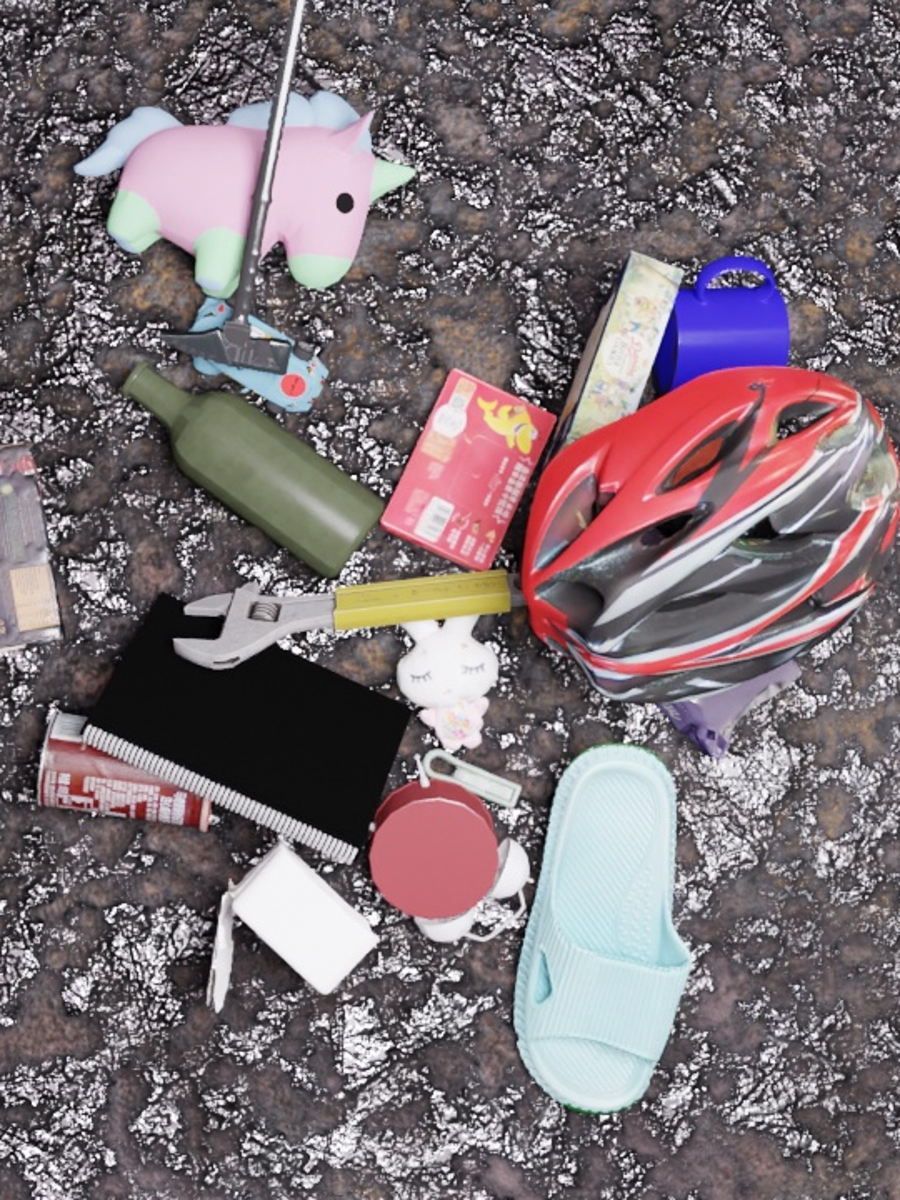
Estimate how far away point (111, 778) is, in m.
1.058
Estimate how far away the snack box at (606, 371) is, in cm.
111.0
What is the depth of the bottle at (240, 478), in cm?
112.1
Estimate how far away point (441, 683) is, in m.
1.115
